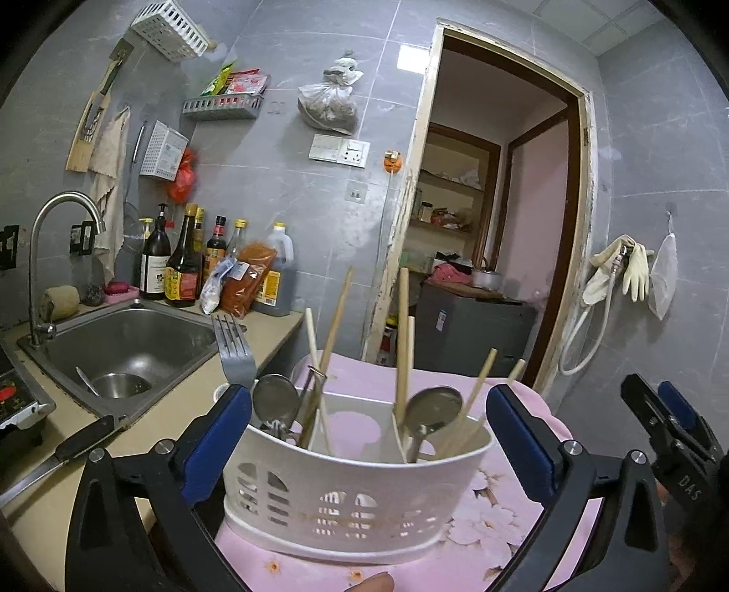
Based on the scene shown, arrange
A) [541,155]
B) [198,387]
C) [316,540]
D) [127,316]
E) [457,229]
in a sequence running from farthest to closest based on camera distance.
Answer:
[457,229]
[541,155]
[127,316]
[198,387]
[316,540]

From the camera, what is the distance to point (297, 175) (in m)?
0.749

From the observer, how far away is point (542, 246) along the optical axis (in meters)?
1.307

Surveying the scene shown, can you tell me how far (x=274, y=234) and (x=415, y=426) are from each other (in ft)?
2.197

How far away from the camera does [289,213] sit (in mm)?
773

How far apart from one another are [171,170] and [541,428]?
0.925m

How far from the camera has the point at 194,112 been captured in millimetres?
594

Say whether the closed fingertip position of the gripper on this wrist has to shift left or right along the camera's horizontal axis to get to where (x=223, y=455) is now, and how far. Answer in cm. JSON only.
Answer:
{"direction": "left", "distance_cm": 4.9}

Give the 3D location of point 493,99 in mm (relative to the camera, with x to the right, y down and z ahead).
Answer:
(945, -1546, 1492)

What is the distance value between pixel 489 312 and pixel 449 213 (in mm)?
1148

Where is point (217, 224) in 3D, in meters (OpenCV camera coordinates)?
(-0.442, -0.245, 0.721)

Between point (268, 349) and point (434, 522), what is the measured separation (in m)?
0.445

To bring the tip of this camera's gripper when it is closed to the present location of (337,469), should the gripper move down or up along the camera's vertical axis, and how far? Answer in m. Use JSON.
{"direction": "down", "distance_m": 0.051}

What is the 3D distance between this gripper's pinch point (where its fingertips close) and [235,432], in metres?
0.065

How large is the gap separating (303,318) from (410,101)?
0.776m

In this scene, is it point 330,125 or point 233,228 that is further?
point 233,228

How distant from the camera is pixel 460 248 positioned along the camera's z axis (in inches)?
84.11

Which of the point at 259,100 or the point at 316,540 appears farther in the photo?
the point at 259,100

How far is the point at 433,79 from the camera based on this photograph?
69.3 centimetres

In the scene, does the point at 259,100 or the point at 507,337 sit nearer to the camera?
the point at 259,100

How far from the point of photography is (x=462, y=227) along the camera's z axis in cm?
207.3

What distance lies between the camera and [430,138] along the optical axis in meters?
1.923

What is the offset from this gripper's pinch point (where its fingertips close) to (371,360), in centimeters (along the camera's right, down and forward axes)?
(1.6, 13.7, 75.3)

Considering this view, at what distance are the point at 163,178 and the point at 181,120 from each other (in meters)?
0.229

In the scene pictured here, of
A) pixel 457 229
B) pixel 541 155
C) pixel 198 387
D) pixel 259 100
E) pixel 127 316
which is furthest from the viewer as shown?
pixel 457 229

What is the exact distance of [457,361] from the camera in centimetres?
126.3

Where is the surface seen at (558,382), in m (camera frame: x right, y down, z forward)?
(0.775, 0.304, 0.902)
